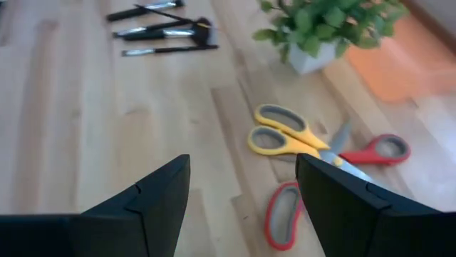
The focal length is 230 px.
Left or right of the gripper: the red-handled scissors at (387, 150)?

right

Determine if the end effector, advanced 0.09 meters along its pointing direction, would still be short of the red-handled scissors at (387, 150).

yep

